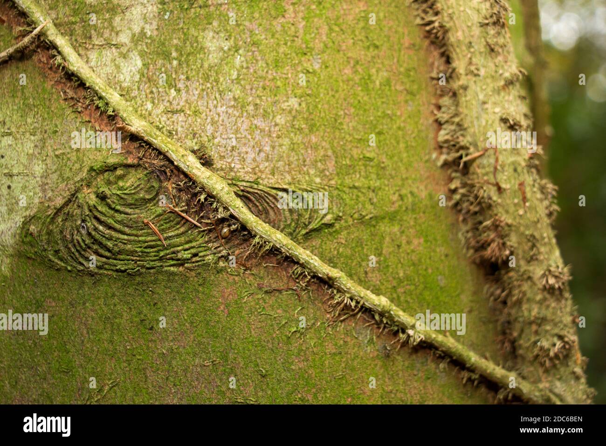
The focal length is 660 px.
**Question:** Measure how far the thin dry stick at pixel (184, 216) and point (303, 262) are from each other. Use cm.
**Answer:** 7.2 cm

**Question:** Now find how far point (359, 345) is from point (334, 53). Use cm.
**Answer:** 17.1 cm

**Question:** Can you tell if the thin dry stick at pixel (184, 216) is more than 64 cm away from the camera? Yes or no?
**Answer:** no

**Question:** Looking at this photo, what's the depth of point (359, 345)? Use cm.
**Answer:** 37.8 cm

